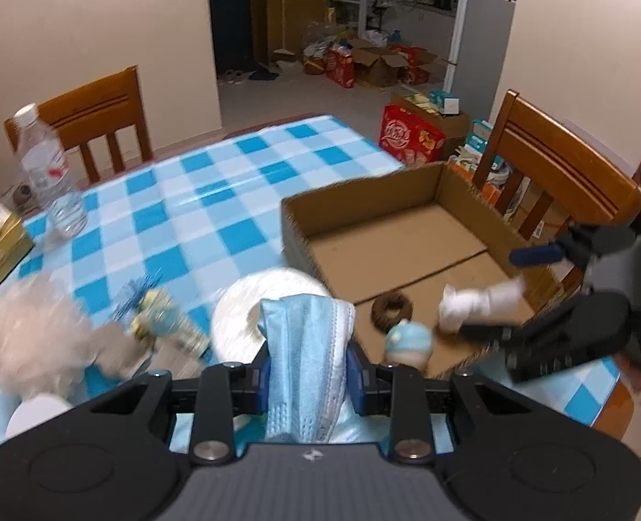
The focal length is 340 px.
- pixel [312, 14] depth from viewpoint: 3.13 m.
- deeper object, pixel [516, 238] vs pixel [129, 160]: Pixel [129, 160].
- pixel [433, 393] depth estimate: 0.09 m.
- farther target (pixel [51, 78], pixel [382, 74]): Pixel [382, 74].
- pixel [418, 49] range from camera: 3.21 m.
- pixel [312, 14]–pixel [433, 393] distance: 4.13 m.
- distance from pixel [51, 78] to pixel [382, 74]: 2.75 m.
